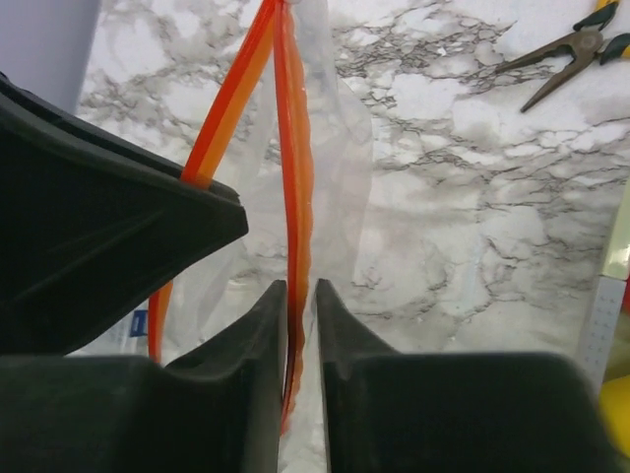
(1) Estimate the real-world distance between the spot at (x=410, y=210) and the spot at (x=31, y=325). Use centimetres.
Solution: ~27.1 cm
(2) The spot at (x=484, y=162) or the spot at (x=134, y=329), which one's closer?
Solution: The spot at (x=484, y=162)
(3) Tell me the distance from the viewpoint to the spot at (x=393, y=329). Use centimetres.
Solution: ~31.5 cm
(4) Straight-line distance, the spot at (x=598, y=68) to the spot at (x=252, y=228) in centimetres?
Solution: ~30.8 cm
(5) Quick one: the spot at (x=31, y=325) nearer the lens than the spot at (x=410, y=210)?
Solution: Yes
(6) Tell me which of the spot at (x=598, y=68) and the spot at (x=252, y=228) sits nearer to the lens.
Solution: The spot at (x=598, y=68)
